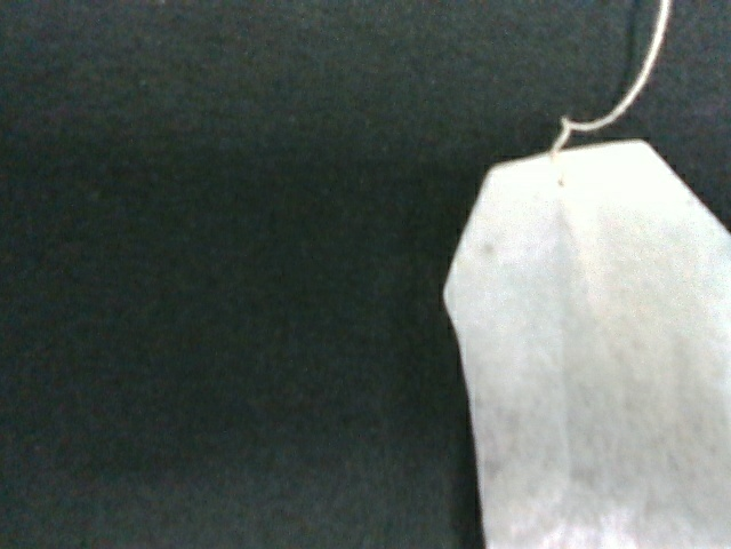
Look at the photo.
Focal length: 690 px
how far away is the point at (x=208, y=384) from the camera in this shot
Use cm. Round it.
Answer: approx. 10 cm
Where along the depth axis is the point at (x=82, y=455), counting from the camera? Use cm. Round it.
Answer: approx. 10 cm
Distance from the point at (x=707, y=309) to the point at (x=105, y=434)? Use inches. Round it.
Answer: approx. 3 in
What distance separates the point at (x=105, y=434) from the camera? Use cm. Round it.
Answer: approx. 10 cm
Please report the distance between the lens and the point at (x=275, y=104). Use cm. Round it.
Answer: approx. 10 cm
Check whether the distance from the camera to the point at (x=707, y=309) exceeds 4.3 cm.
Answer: yes
